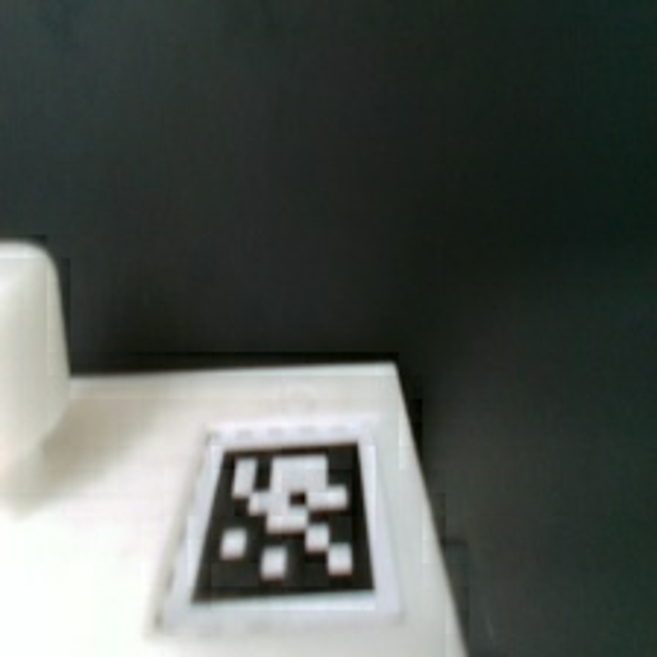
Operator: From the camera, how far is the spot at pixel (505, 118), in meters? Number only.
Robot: 0.083
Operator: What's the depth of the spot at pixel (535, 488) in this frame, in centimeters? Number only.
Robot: 9.8
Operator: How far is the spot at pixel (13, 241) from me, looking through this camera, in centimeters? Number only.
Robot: 8.1
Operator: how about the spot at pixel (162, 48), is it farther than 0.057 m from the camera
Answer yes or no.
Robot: Yes
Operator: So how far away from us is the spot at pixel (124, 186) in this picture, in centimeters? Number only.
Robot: 8.0
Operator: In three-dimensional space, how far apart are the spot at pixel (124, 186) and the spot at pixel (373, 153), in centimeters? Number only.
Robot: 4.4
